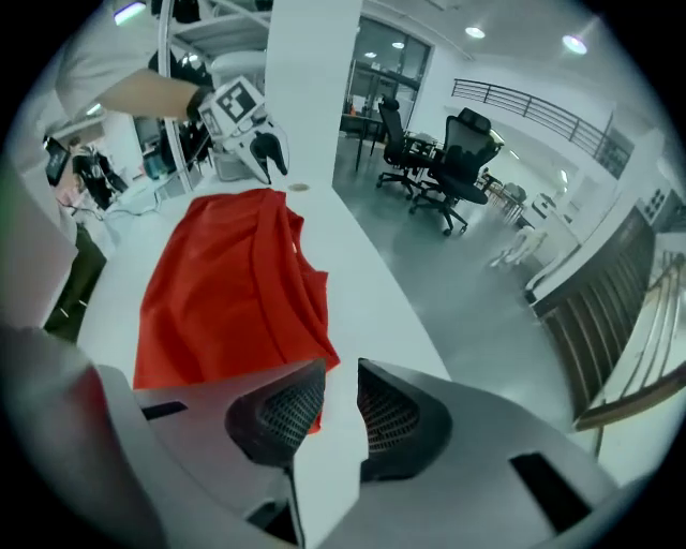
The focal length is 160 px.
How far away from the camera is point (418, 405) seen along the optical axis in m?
0.051

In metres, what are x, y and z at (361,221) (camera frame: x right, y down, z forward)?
(0.159, -0.497, 1.307)

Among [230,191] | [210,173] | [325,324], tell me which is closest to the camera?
[325,324]

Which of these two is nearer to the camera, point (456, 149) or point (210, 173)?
point (210, 173)

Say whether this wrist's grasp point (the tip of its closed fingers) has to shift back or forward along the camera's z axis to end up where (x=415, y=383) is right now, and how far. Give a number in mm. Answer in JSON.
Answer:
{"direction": "back", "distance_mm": 41}

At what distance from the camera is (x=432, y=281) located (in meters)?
1.017

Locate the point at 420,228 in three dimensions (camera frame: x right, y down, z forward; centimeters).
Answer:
(72.0, -47.7, 137.4)

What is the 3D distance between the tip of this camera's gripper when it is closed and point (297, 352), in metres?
0.057

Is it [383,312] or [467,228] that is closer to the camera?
[383,312]

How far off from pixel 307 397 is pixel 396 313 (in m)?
0.157

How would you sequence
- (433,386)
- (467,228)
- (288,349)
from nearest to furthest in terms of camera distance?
(433,386) → (288,349) → (467,228)

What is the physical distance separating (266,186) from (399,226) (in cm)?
119.9

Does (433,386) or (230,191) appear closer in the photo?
(433,386)

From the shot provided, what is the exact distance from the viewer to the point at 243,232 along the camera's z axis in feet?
0.685

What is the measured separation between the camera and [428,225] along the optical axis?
56.63 inches

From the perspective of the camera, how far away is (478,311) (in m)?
0.918

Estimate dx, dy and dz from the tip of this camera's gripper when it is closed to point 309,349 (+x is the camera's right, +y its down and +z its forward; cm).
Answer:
(-2.6, 1.5, 4.5)

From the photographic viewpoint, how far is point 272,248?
21.1cm

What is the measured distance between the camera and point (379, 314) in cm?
20.5

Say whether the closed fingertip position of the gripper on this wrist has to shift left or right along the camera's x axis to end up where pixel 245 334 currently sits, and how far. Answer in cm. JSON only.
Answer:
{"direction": "left", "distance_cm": 8.9}

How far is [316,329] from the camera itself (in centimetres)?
16.2

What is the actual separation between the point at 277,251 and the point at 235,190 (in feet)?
1.049

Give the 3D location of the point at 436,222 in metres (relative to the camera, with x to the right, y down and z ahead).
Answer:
(0.990, -0.612, 1.513)

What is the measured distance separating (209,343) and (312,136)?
25.53 inches

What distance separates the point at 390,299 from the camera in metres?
0.222

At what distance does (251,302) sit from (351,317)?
117 millimetres

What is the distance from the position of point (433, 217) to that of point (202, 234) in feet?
6.325
